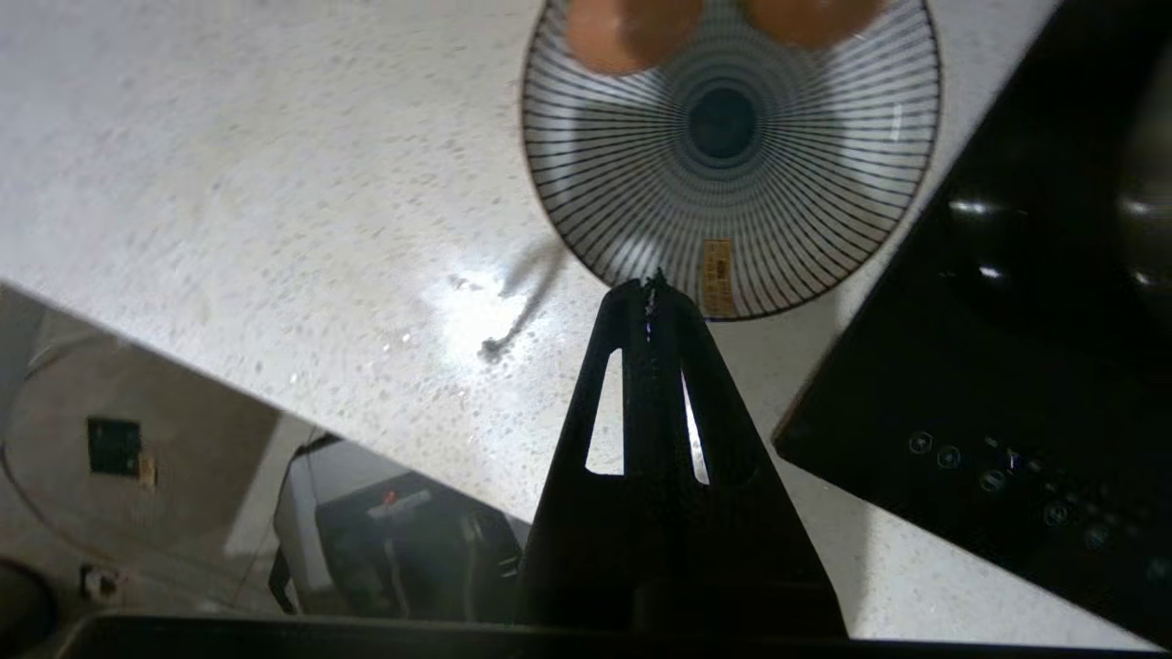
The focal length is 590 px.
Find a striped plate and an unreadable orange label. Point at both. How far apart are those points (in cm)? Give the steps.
Striped plate: pixel (641, 193), depth ~ 27.8 cm
Unreadable orange label: pixel (717, 266), depth ~ 27.8 cm
Offset across the image ~ 5.0 cm
Depth offset = 27.8 - 27.8 = 0.0 cm
Straight-line distance = sqrt(offset across the image**2 + depth offset**2) = sqrt(5.0**2 + 0.0**2) = 5.0 cm
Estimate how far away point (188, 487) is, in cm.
118.5
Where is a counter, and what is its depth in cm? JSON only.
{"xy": [230, 137], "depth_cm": 27.9}
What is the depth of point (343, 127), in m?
0.279
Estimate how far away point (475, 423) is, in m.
0.313
